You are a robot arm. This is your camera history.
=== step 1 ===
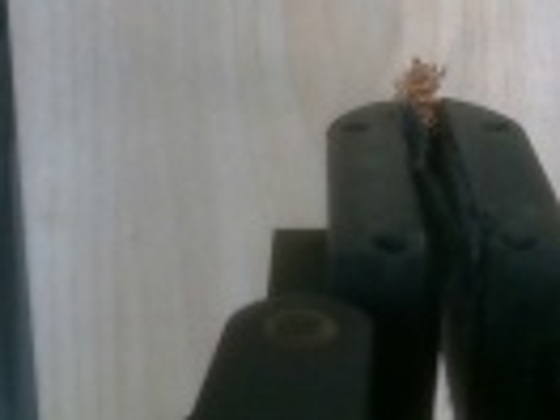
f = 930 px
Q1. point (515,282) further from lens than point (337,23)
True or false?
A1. false

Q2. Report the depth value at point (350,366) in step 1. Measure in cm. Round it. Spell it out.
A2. seven centimetres

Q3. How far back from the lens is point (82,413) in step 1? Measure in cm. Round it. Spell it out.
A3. nineteen centimetres

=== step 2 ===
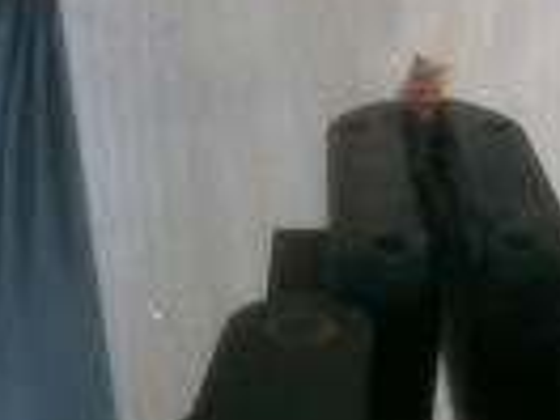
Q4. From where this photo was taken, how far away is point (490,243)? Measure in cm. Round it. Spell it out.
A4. eight centimetres

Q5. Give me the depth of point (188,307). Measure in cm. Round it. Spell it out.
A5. nineteen centimetres

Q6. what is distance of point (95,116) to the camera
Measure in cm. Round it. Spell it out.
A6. eighteen centimetres

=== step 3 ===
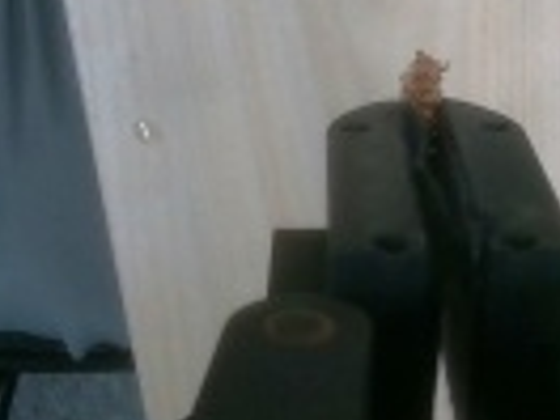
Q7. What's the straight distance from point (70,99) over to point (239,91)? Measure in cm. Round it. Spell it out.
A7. six centimetres

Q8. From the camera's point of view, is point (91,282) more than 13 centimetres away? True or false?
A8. true

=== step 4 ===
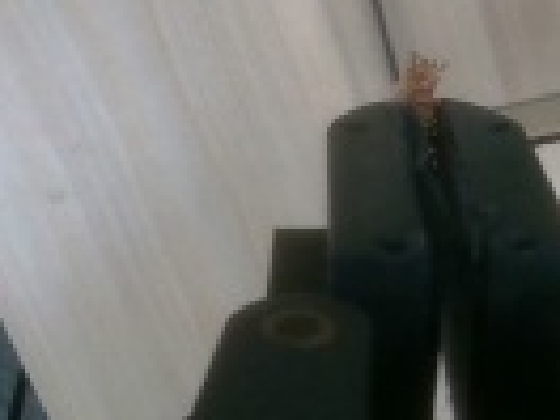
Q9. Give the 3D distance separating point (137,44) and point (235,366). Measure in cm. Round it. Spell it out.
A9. seventeen centimetres

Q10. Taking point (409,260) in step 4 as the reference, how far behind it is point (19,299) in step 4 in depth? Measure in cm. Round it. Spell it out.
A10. eighteen centimetres

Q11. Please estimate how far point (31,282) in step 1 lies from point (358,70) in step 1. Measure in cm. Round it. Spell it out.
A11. seven centimetres

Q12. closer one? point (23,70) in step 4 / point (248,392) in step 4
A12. point (248,392) in step 4

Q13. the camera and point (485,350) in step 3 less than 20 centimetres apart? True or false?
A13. true

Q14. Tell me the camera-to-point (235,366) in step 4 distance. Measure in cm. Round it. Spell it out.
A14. seven centimetres

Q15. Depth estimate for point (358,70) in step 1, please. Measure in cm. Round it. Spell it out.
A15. sixteen centimetres

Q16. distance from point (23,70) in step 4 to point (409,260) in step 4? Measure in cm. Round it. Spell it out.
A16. eighteen centimetres

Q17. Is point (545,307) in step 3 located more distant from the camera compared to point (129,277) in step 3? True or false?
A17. false

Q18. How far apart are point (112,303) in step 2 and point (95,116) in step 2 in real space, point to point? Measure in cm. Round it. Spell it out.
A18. four centimetres

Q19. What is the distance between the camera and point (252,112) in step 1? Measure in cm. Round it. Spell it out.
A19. sixteen centimetres

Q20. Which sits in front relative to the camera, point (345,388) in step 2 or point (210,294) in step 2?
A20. point (345,388) in step 2

